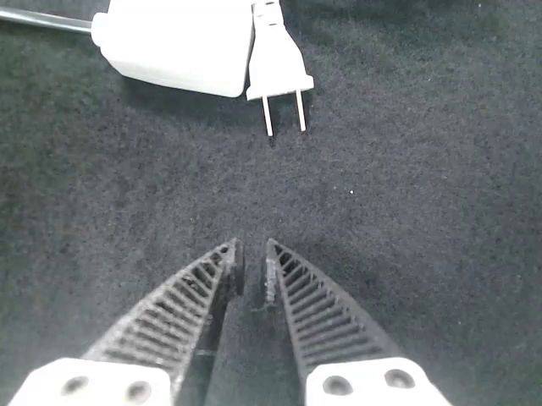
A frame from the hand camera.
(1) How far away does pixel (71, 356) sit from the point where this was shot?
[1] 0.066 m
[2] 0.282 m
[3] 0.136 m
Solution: 3
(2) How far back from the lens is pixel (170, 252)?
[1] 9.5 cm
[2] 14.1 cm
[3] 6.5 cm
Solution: 2
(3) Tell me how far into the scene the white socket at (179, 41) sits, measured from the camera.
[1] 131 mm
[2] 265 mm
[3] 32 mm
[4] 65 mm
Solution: 1
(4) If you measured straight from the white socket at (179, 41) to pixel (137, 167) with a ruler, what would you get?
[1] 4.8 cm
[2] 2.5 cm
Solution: 1
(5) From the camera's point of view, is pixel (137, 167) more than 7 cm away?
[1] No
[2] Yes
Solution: 2
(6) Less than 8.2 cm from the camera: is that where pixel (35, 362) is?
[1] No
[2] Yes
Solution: 1
